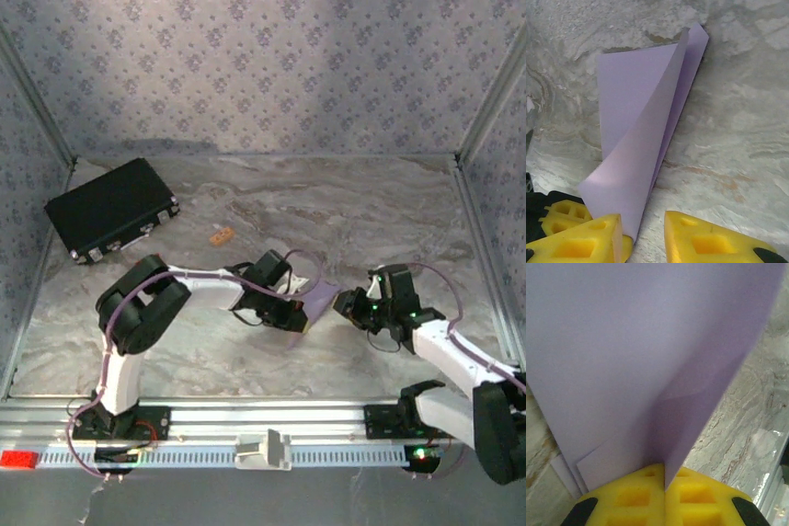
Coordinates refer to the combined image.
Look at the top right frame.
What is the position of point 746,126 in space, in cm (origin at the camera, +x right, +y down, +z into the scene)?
(4.1, -0.2, 11.1)

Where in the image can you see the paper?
[640,122]

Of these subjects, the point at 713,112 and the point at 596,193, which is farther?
the point at 596,193

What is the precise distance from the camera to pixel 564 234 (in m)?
0.071

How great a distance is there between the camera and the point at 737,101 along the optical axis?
11.2 cm

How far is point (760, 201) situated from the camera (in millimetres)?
111

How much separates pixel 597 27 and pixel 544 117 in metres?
0.122

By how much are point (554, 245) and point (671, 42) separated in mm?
111

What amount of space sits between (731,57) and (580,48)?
12.5cm

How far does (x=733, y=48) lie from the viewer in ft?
0.361

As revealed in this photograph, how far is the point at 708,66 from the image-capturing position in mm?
119

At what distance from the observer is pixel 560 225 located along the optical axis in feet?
0.492

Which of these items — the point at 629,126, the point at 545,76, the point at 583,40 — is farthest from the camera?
the point at 545,76

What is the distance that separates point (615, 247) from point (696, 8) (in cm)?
11.2

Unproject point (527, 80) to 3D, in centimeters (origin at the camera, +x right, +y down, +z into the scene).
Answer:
(-14.8, -5.9, 25.9)

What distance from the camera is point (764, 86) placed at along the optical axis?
104mm

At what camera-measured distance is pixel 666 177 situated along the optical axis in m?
0.146

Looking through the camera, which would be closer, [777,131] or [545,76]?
[777,131]
